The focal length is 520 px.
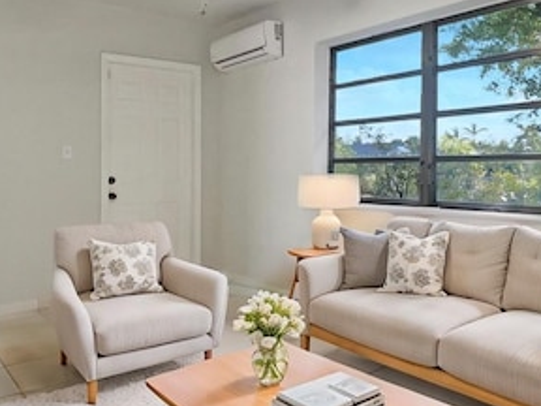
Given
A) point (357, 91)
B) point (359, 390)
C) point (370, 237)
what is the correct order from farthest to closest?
point (357, 91), point (370, 237), point (359, 390)

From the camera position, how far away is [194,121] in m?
5.38

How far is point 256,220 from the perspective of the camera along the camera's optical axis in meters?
4.96

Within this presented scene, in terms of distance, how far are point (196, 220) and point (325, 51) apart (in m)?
2.18

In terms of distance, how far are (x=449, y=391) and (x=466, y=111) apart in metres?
1.82

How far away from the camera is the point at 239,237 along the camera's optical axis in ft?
17.0

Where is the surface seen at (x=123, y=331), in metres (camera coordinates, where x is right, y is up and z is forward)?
(-0.72, -0.65, 2.72)

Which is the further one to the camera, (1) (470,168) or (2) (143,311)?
(1) (470,168)

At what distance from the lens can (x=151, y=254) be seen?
3299 mm

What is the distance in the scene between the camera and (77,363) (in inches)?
107

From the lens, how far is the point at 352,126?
13.8 feet

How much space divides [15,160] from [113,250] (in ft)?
5.99

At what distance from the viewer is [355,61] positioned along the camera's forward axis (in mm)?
4163

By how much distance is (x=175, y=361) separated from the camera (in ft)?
10.7

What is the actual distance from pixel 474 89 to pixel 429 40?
520 millimetres

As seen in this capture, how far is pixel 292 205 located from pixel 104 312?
210 centimetres

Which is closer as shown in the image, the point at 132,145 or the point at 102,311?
the point at 102,311

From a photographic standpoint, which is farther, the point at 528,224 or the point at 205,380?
the point at 528,224

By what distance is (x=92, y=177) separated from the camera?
484cm

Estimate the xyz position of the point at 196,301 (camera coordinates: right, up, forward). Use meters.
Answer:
(-0.41, -0.58, 3.10)

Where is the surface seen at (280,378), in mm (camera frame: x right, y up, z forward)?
(52, -670, 1988)

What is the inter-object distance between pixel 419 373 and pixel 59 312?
6.17 feet

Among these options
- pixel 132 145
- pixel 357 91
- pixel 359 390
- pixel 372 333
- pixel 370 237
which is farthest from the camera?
pixel 132 145
